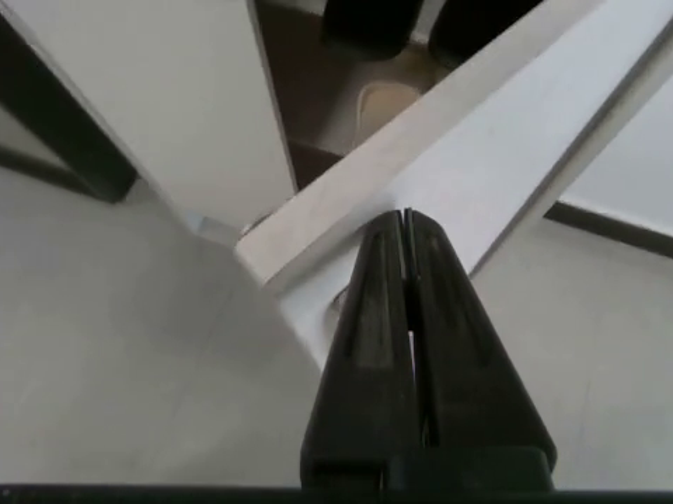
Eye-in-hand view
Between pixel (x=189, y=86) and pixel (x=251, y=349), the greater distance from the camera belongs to pixel (x=251, y=349).
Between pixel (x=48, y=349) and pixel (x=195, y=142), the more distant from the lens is pixel (x=48, y=349).
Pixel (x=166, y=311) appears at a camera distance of 93.7 cm.
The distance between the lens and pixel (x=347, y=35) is 38.4 cm.
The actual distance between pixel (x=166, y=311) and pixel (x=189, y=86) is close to 56.1 cm.
